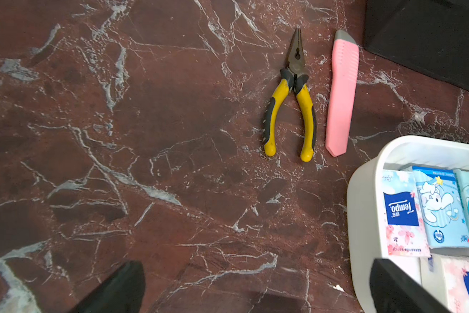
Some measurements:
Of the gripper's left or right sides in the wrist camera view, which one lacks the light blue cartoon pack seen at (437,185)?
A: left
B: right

A

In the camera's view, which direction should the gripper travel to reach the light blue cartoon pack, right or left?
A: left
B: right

B

